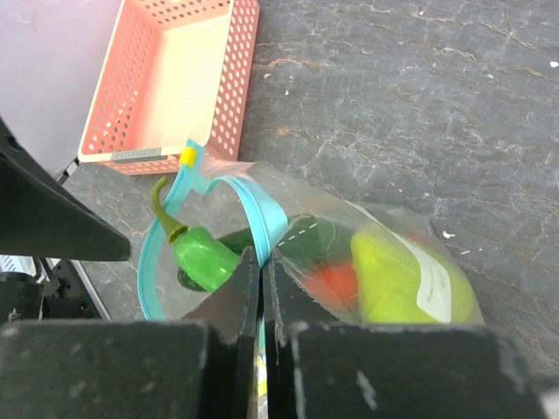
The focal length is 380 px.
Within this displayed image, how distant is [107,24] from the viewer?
1.923 feet

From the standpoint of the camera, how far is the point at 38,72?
56.3 cm

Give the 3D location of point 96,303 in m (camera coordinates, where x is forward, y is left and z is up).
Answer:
(0.507, 0.251, -0.129)

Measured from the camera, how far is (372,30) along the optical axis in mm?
479

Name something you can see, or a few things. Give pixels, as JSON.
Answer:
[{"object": "zipper", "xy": [260, 209]}]

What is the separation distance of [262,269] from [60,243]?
14.0 centimetres

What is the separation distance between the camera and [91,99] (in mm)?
643

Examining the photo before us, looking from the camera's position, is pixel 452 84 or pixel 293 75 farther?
pixel 293 75

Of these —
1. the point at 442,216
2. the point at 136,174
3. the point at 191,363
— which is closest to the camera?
the point at 191,363

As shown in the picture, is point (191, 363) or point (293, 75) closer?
point (191, 363)

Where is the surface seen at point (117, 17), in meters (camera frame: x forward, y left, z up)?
(0.587, 0.257, 0.306)

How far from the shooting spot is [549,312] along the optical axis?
32.1 cm

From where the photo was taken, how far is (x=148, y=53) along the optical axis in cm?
61.0

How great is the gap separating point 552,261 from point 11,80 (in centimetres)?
71.0

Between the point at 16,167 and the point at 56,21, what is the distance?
1.588ft

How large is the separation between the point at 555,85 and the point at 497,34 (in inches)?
3.36

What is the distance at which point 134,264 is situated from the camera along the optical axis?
50.4 centimetres

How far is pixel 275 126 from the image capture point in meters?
0.49
